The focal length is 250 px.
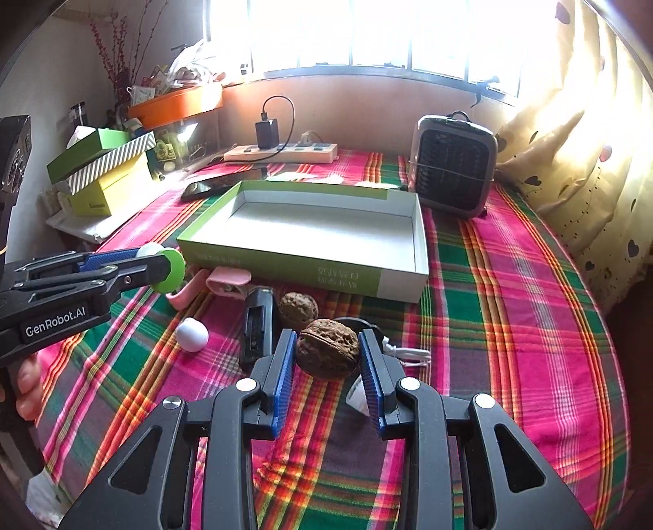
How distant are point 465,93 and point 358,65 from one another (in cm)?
25.6

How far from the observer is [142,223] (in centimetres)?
33.5

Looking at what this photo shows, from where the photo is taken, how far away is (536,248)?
265 millimetres

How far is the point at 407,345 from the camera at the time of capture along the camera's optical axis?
17.6cm

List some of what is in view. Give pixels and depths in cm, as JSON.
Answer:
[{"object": "pink case", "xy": [229, 277], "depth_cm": 20.0}, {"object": "walnut", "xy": [327, 349], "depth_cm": 10.2}, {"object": "box", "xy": [286, 265], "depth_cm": 20.7}, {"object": "white ball", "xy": [192, 334], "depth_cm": 16.1}, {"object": "black clip-like block", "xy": [256, 326], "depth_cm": 16.9}, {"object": "spool", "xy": [178, 270], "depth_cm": 15.5}]

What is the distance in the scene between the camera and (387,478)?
108 mm

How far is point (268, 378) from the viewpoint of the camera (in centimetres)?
7.8

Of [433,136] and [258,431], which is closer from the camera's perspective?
[258,431]

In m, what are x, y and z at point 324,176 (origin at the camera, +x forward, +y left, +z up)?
(0.410, 0.000, 0.167)

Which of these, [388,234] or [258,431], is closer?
[258,431]

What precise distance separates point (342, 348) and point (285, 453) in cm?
8.5

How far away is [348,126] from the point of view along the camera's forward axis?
0.54 meters

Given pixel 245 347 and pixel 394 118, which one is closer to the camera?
pixel 245 347

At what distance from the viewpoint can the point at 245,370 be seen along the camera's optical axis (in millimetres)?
157

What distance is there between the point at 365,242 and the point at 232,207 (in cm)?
18.5

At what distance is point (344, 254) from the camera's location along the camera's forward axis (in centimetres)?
25.3

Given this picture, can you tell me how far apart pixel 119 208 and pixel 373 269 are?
0.54 metres

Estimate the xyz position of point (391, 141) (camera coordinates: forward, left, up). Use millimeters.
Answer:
(536, -161, 321)
